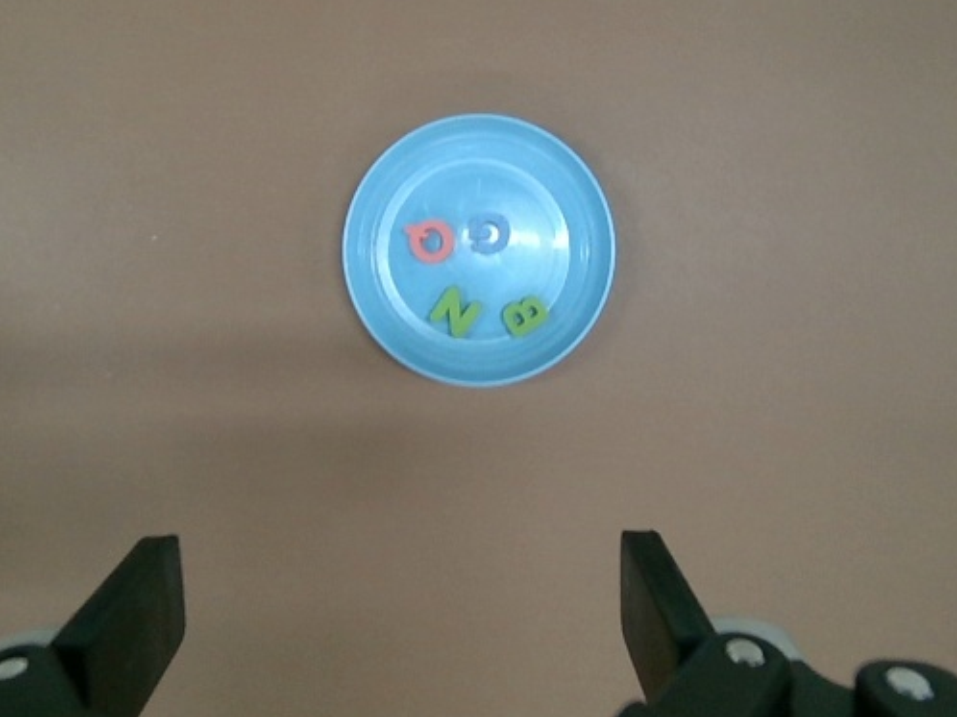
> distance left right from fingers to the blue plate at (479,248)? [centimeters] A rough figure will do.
right: 4
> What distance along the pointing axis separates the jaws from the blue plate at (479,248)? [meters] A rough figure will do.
0.40
